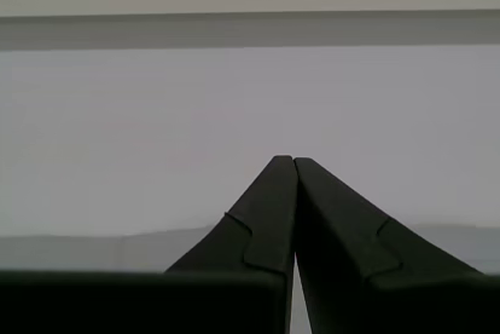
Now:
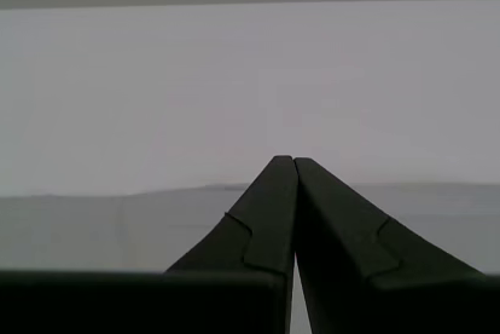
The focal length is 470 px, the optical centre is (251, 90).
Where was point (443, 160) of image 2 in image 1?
[444, 199]
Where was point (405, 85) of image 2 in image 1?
[405, 125]
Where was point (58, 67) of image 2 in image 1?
[59, 105]
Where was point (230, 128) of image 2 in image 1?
[230, 167]
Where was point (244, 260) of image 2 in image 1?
on the gripper
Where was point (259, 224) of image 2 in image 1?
on the gripper
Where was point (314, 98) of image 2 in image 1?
[315, 138]
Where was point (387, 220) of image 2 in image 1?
on the gripper
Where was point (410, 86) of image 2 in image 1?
[410, 126]
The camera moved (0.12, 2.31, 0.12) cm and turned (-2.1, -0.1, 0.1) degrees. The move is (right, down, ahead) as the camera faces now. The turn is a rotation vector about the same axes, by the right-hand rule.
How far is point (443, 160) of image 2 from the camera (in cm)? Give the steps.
In image 1: (444, 199)
Lens distortion: small
Without the rotation = (444, 199) rotated by (2.1, 0.1, -0.1) degrees = (444, 181)
Disparity in y = 181 - 160 = 21 px
Pixels from centre = 181 - 90 = 91 px
Depth = (focal length * move down - pixels from centre * move ahead) / disparity = (470 * 2.31 - 91 * 0.12) / 21 = (1085.7 - 10.92) / 21 = 1074.78 / 21 = 51.2 cm
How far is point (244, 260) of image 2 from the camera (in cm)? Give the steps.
In image 1: it moves with the camera, so can't triangulate
Depth ≈ 6.0 cm
